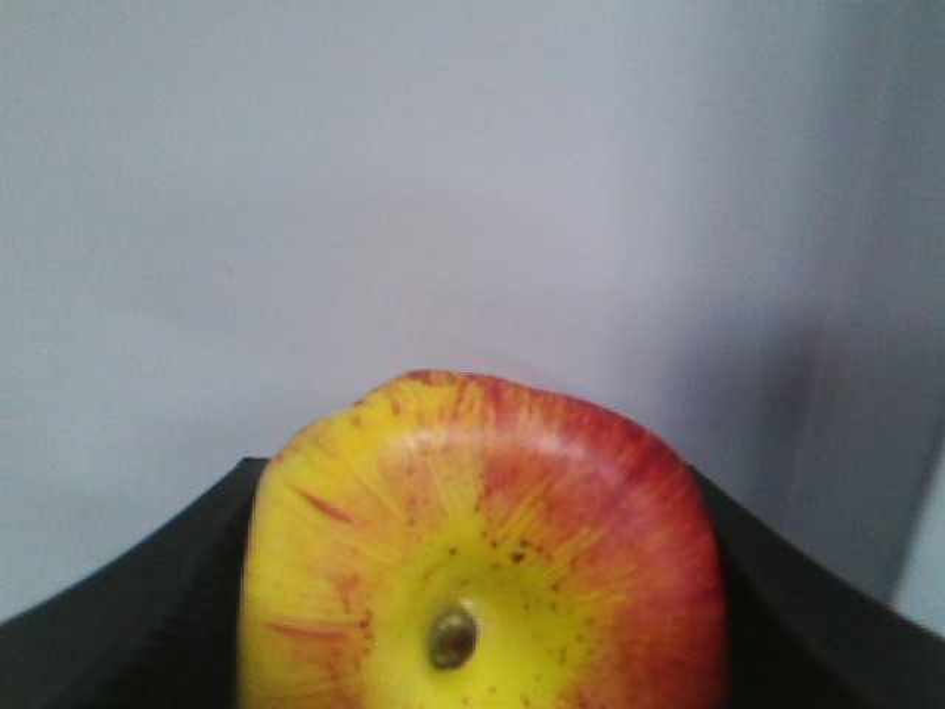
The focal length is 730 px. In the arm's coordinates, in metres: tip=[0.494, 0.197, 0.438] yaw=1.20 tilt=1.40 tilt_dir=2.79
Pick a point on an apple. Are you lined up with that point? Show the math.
Apple: at (488, 553)
Where the gripper would land, going straight down: (470, 509)
Error right in the picture ≈ 0.003 m
Error up in the picture ≈ -0.025 m
Picture right, in the arm's axes = (cos(yaw), sin(yaw)) = (cos(1.20), sin(1.20)) = (0.362, 0.932)
Picture up, in the arm's axes = (-sin(yaw), cos(yaw)) = (-0.932, 0.362)
Move = error right × picture right + error up × picture up = 0.003 × (0.362, 0.932) + (-0.025) × (-0.932, 0.362) = (0.024, -0.006) m
Goal = tip + move = (0.494, 0.197) + (0.024, -0.006) = (0.518, 0.191) m
Distance to move = √(0.024² + (-0.006)²) = 0.025 m
Lined up (within 0.02 m)? 0.025 ≥ 0.02, so no
